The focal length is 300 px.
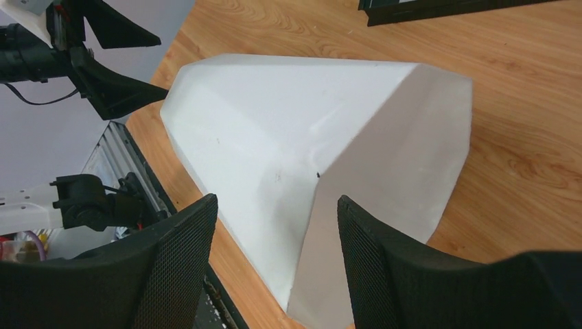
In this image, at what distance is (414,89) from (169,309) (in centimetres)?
16.0

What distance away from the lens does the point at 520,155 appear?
10.93 inches

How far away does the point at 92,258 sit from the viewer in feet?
0.227

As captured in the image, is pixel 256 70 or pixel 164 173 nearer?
pixel 256 70

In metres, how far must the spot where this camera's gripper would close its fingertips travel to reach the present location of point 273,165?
0.037

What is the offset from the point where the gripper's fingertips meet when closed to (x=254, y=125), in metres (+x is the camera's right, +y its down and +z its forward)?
(-0.017, -0.045, 0.056)

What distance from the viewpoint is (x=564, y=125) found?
0.264 metres

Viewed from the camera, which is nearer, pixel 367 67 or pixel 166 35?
pixel 367 67

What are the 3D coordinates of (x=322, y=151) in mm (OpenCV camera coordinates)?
(19, -6, 159)

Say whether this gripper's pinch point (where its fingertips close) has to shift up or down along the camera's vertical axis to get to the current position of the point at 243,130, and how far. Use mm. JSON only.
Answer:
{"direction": "up", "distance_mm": 43}

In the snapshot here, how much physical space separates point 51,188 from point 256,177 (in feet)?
1.508

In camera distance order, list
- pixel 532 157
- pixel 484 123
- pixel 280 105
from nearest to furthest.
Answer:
pixel 280 105
pixel 532 157
pixel 484 123

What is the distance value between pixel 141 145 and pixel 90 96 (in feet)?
1.191

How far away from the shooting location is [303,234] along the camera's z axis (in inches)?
6.20

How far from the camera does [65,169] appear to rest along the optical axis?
30.32 inches

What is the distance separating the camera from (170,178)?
0.574 metres

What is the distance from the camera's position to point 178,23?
0.714 meters

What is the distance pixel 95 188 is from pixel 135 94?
24.4cm

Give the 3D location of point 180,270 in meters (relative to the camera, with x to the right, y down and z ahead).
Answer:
(-0.037, 0.036, 0.099)

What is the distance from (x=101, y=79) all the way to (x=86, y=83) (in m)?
0.014

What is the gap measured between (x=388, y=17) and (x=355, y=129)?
286 mm

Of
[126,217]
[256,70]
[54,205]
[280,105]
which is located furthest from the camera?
[126,217]

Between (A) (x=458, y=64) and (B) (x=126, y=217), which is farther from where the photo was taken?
(B) (x=126, y=217)

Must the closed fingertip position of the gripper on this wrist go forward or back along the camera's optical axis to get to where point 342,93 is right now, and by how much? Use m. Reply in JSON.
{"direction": "forward", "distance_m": 0.026}

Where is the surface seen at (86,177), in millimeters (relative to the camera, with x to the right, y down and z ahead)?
(-354, 25, 512)

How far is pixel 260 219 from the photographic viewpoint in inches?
7.22

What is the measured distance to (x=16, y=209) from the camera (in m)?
0.434
